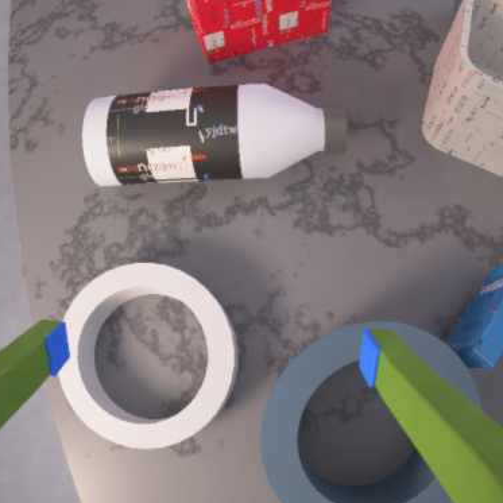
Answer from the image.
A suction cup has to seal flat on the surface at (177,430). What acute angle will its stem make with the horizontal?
90 degrees
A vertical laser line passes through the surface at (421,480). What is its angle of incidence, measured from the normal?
90 degrees
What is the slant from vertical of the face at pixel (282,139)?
40 degrees
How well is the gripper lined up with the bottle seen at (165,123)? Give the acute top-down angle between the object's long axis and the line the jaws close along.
1 degree
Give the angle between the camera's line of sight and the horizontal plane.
74 degrees
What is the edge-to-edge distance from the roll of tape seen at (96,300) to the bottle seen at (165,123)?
0.050 m
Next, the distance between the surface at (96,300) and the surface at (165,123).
0.106 m
